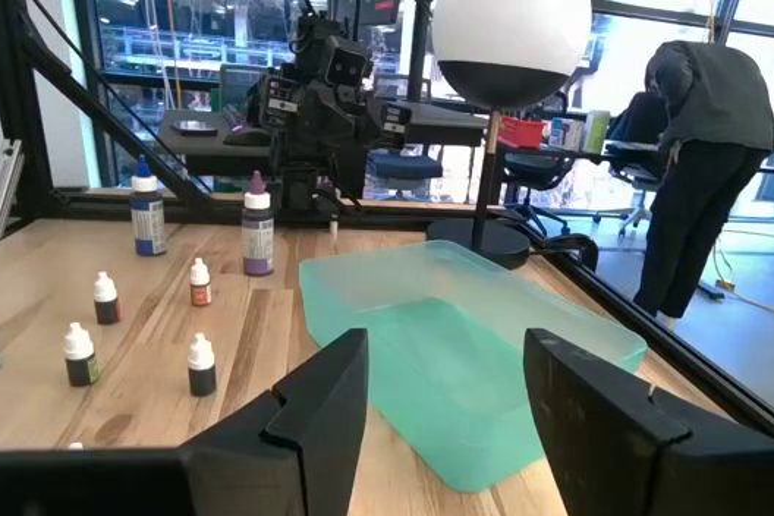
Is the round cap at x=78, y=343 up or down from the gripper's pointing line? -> down
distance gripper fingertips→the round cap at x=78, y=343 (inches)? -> roughly 13.4 inches
